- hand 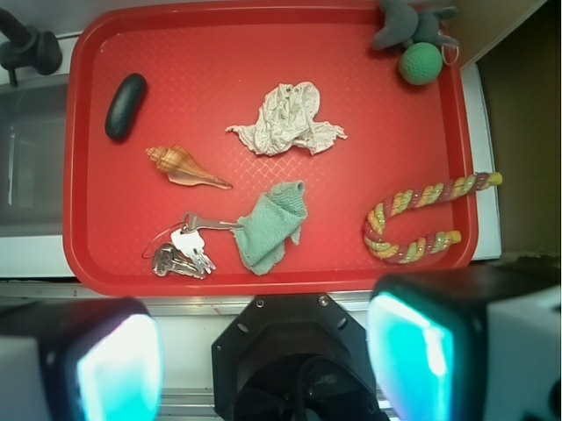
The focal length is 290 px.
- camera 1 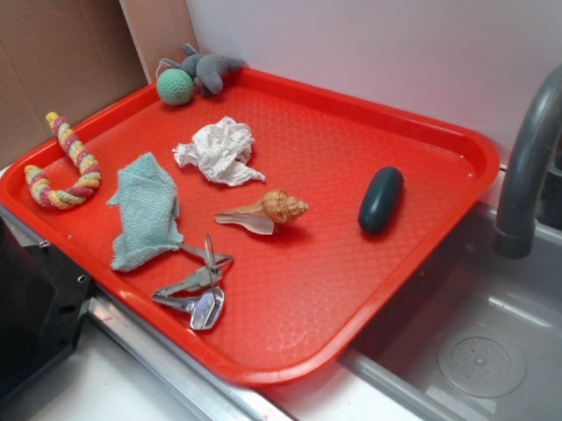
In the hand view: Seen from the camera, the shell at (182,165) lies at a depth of 26.6 centimeters.
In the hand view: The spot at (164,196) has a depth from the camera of 29.2 centimeters.
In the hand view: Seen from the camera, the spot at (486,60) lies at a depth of 28.9 centimeters.
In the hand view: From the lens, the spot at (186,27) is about 30.5 centimeters away.
